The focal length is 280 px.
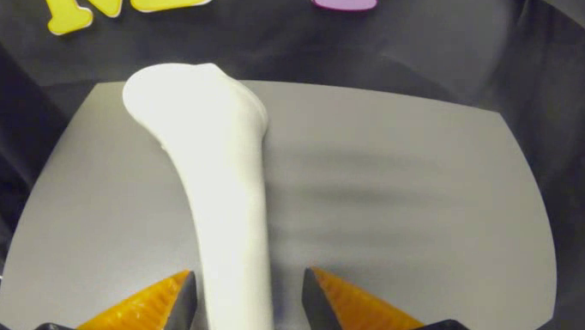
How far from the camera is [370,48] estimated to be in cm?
60.3

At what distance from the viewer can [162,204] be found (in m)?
0.18

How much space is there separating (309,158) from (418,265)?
0.13 metres

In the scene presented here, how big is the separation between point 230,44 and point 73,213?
51.8 cm

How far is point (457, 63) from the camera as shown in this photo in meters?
0.58

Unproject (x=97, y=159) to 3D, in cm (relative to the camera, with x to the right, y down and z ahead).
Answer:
(-16.9, -0.6, 19.8)

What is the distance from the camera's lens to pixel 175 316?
92mm

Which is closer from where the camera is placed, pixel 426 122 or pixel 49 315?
pixel 49 315

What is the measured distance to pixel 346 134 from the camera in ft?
0.78

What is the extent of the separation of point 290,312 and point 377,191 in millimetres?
119

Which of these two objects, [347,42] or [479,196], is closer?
[479,196]

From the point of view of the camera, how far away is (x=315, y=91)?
0.885ft

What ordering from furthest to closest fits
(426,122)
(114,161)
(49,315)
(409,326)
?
(426,122) > (114,161) > (49,315) > (409,326)

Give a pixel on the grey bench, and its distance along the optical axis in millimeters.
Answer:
(425, 196), 207 millimeters

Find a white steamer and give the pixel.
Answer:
(220,196)

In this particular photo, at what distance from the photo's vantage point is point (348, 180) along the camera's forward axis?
0.21 meters

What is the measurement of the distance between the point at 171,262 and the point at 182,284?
4.5 centimetres

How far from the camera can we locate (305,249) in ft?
0.57

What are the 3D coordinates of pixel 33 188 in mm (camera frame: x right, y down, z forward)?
(-238, 26, 169)
